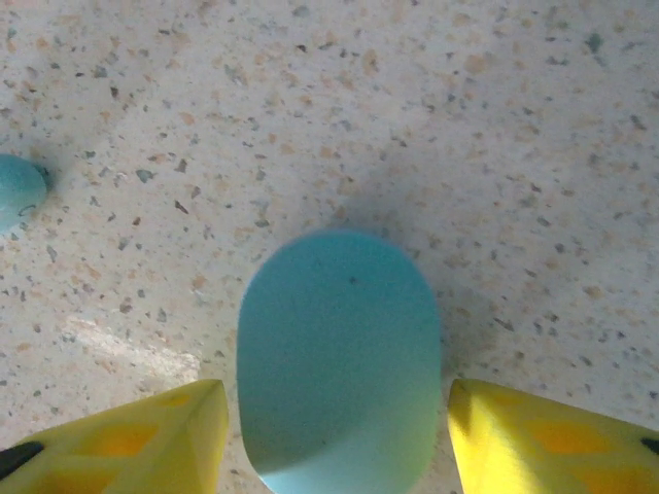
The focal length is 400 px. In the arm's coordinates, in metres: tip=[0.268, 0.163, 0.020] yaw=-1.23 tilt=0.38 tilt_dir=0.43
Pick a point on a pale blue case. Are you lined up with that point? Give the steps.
Pale blue case: at (339, 351)
Where the gripper would land: (337, 400)
Gap right in the image: about 0.001 m
Gap up in the image: about 0.017 m
Image right, in the arm's axes = (cos(yaw), sin(yaw)) = (cos(-1.23), sin(-1.23)) = (0.334, -0.942)
Image up, in the arm's axes = (-sin(yaw), cos(yaw)) = (0.942, 0.334)
Move = gap right * image right + gap up * image up = 0.001 * (0.334, -0.942) + 0.017 * (0.942, 0.334) = (0.016, 0.005) m
New position = tip + move = (0.268, 0.163) + (0.016, 0.005) = (0.284, 0.168) m
Length of the move = sqrt(0.016^2 + 0.005^2) = 0.017 m
Lined up (within 0.02 m)? 0.017 < 0.02, so yes
